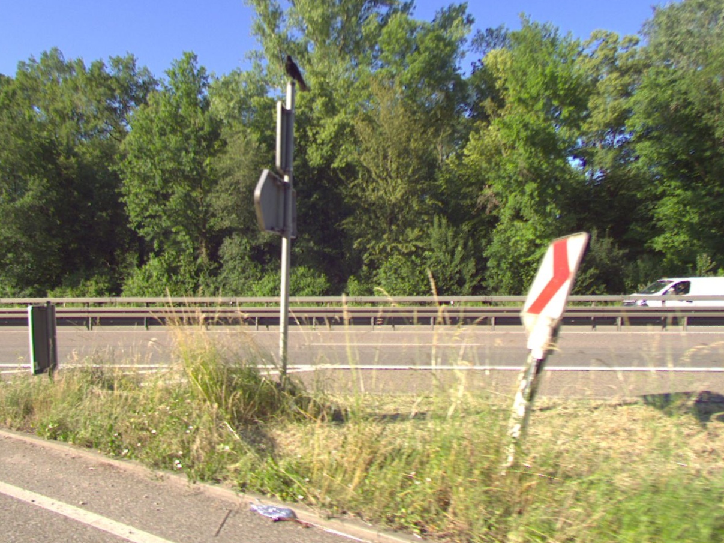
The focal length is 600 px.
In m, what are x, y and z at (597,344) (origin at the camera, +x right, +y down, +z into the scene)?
(5.15, 1.60, 14.18)

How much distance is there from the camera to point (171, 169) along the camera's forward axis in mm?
36857

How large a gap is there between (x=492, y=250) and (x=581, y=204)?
324 inches

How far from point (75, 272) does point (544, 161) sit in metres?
35.7

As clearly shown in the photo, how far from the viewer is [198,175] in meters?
38.2

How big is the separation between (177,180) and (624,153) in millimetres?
31763

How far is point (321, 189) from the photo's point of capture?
45388 millimetres

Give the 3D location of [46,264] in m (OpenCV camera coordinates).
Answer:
(-24.40, -0.54, 43.45)

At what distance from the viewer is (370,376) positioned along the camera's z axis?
9.47 m

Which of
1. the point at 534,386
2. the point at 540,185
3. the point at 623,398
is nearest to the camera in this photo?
the point at 623,398

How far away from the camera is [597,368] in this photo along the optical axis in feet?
34.1

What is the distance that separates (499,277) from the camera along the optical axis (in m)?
39.9

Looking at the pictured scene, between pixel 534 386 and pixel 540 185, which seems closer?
pixel 534 386

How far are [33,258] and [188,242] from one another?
1279cm

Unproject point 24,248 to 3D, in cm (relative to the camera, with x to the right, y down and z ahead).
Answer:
(-2529, -170, 4201)

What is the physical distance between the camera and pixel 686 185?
1783 inches

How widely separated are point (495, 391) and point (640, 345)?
7167 mm

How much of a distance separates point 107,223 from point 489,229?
30903 mm

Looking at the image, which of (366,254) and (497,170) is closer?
(366,254)

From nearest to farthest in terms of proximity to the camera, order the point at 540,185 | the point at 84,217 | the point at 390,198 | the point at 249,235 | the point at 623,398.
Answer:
1. the point at 623,398
2. the point at 540,185
3. the point at 249,235
4. the point at 390,198
5. the point at 84,217

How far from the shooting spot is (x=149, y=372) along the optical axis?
973 cm

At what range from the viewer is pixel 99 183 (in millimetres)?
48779

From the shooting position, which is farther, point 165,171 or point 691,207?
point 691,207
